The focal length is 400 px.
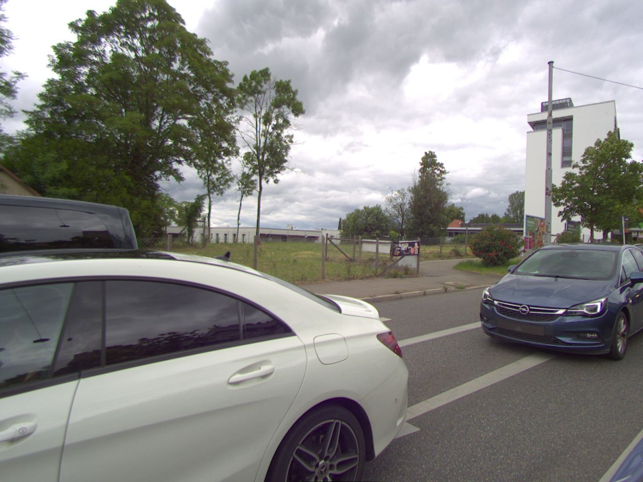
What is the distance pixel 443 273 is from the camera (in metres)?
15.9

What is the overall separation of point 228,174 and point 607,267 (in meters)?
36.6

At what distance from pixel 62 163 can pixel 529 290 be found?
22359 mm

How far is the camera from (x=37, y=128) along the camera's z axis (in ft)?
72.1

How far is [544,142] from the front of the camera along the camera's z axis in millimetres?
70787

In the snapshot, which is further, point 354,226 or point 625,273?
point 354,226

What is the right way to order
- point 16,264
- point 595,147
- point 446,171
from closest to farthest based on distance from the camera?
point 16,264
point 595,147
point 446,171

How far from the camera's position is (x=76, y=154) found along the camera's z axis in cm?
2158

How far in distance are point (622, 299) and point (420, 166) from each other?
63.0 metres

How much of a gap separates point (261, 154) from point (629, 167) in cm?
2616

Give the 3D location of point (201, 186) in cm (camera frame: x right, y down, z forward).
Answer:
(-1159, -513, 3916)

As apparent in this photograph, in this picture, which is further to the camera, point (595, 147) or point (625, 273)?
point (595, 147)

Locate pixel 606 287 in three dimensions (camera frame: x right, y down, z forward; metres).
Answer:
(3.65, 0.57, 4.95)

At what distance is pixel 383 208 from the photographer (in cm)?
6170

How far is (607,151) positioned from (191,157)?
27431 mm

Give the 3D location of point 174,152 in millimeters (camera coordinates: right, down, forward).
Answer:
(-10160, -5928, 28122)

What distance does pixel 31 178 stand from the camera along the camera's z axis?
66.0 ft

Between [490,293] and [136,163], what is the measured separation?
963 inches

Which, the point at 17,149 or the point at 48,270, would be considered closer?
the point at 48,270

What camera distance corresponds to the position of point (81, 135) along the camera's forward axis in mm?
23290

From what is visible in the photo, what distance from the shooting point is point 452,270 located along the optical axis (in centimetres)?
1677

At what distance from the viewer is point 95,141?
2305 cm

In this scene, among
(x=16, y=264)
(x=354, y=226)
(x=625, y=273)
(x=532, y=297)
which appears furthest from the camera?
(x=354, y=226)
